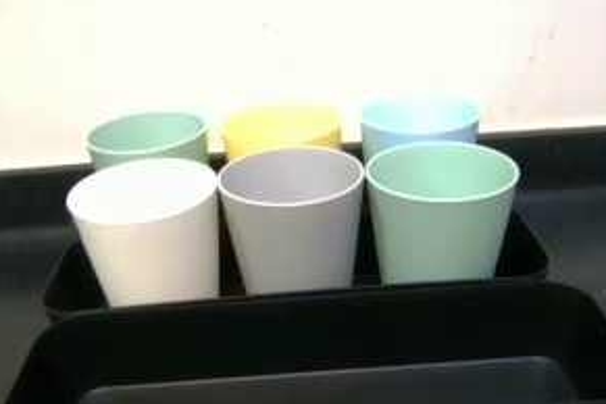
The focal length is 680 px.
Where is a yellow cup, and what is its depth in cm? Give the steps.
Position in the image: (271, 128)
Endpoints: (223, 136), (341, 122)
Apparent span = sqrt((341 - 223)^2 + (136 - 122)^2) = 119 px
Physical span: about 7.3 cm
Distance = focal length * physical span / apparent span = 680 * 7.3 / 119 = 41.7 cm
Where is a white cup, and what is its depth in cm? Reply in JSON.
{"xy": [155, 255], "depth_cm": 32.4}
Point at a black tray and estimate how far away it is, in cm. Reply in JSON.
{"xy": [188, 398], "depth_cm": 33.2}
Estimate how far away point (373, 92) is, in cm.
46.0
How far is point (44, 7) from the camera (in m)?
0.421
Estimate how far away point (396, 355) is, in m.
0.339
